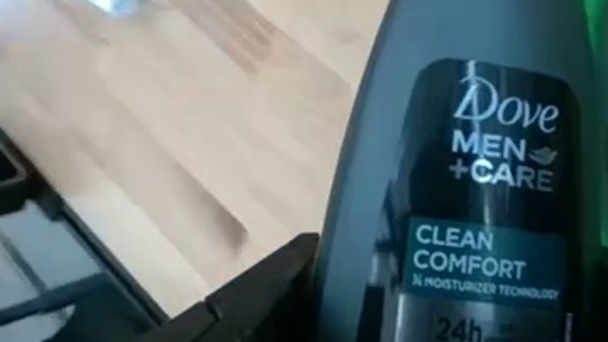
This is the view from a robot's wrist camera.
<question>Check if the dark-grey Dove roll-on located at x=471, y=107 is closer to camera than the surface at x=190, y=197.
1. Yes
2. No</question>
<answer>1</answer>
